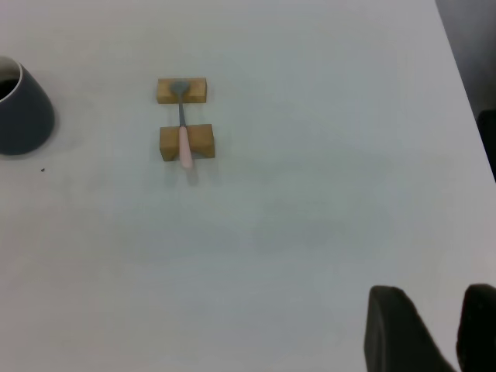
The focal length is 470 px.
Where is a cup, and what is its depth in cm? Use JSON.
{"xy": [19, 112], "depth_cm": 52.7}
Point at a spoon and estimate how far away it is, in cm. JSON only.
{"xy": [184, 132], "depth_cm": 54.2}
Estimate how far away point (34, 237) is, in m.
0.51
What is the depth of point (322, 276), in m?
0.49
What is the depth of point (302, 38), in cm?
67.0
